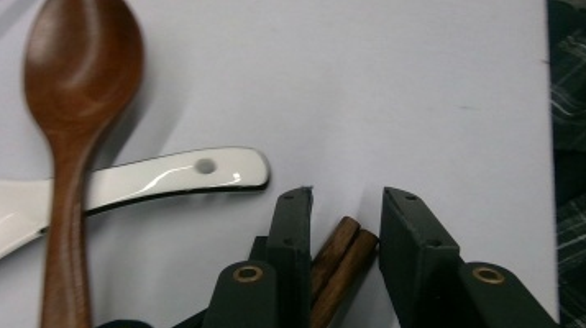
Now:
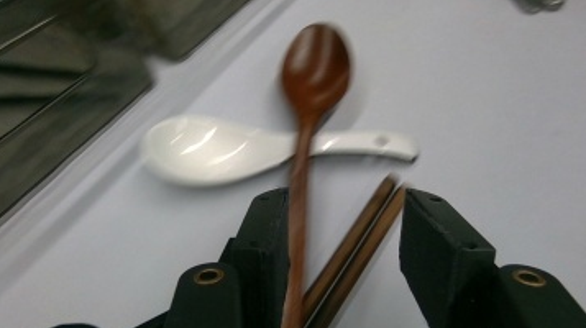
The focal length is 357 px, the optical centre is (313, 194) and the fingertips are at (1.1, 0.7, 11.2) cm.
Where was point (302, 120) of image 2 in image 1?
[60, 155]
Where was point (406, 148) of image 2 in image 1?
[248, 170]
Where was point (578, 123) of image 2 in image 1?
[493, 88]
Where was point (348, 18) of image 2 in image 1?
out of view
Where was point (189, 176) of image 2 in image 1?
out of view
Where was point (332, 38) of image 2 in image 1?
[101, 4]
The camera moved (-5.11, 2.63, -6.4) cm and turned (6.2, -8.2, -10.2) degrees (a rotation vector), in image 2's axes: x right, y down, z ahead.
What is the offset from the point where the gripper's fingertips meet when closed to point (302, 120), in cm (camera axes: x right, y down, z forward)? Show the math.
Same point in image 1: (60, 155)
Lens distortion: small
Corrected for the turn = (60, 155) rotated by (-6.2, 8.2, 10.2) degrees = (139, 159)
Disparity in x = 139 - 302 = -163 px
Pixels from centre = 139 - 313 = -174 px
Depth = (focal length × move right - pixels from centre × move ahead) / disparity = (357 × (-5.11) - (-174) × (-6.4)) / (-163) = (-1824.27 - 1113.6) / (-163) = -2937.87 / (-163) = 18.0 cm
Right of the camera = (x - centre x) × depth / focal length = (302 - 313) × 18.0 / 357 = -0.6 cm
Down from the camera = (y - centre y) × depth / focal length = (120 - 194) × 18.0 / 357 = -3.7 cm
Offset = (right, down, depth) - fingertips = (-0.6, -3.7, 18.0) - (1.1, 0.7, 11.2) = (-1.7, -4.4, 6.8) cm
Would closing now pinch that exact spot? no
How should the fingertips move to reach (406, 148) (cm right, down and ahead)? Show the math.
Same point in image 1: (248, 170)
Lens distortion: small
Corrected for the turn = (248, 170) rotated by (-6.2, 8.2, 10.2) degrees = (301, 202)
Disparity in x = 301 - 406 = -105 px
Pixels from centre = 301 - 313 = -12 px
Depth = (focal length × move right - pixels from centre × move ahead) / disparity = (357 × (-5.11) - (-12) × (-6.4)) / (-105) = (-1824.27 - 76.8) / (-105) = -1901.07 / (-105) = 18.1 cm
Right of the camera = (x - centre x) × depth / focal length = (406 - 313) × 18.1 / 357 = 4.7 cm
Down from the camera = (y - centre y) × depth / focal length = (148 - 194) × 18.1 / 357 = -2.3 cm
Offset = (right, down, depth) - fingertips = (4.7, -2.3, 18.1) - (1.1, 0.7, 11.2) = (3.6, -3.0, 6.9) cm
Would closing now pinch that exact spot? no
